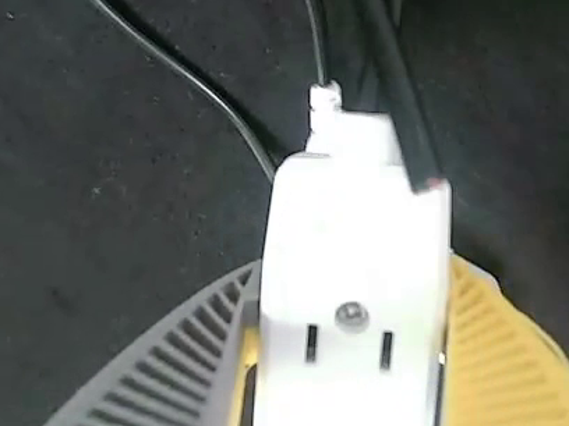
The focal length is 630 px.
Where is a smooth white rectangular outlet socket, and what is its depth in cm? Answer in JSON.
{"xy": [354, 280], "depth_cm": 11.8}
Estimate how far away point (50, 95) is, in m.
0.226
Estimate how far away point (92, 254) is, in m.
0.241
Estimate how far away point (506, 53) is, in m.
0.194
